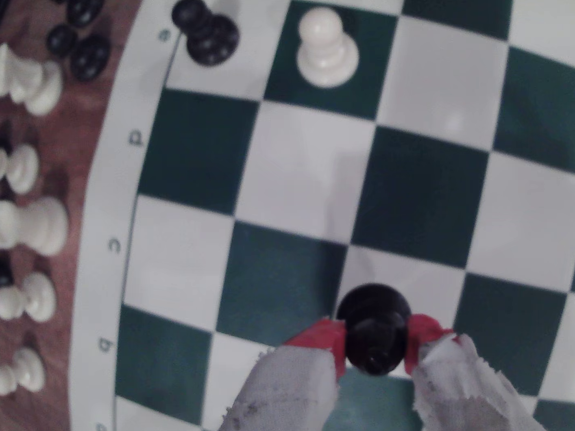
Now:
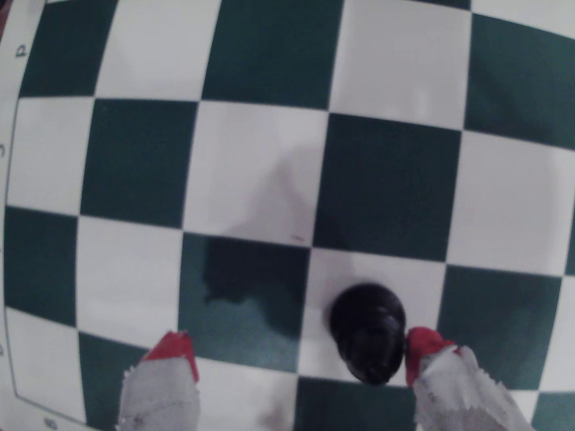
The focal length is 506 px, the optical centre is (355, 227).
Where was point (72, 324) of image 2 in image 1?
[193, 424]
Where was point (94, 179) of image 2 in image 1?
[237, 301]
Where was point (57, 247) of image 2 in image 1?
[187, 356]
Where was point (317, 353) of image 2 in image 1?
out of view
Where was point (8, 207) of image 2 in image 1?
[127, 305]
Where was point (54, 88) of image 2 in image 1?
[192, 200]
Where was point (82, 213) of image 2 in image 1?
[221, 330]
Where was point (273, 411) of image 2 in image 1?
out of view
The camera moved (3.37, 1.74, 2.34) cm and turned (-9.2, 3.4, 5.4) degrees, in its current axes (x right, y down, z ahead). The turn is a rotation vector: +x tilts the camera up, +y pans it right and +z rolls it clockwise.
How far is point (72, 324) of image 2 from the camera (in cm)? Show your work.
Match in image 1: (193, 424)
Lens distortion: too large to triangulate
Depth by eye ≈ 14.0 cm
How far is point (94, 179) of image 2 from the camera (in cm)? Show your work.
Match in image 1: (237, 301)
Lens distortion: too large to triangulate
Depth by eye ≈ 13.3 cm
